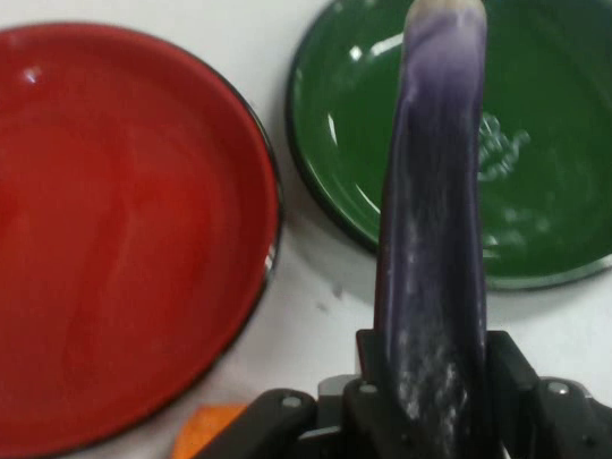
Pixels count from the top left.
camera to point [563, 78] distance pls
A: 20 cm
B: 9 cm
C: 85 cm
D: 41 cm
D: 41 cm
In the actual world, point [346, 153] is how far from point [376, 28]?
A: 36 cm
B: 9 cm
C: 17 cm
B: 9 cm
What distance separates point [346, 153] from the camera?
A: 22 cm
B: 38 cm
B: 38 cm
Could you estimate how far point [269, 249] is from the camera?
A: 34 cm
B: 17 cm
A: 34 cm
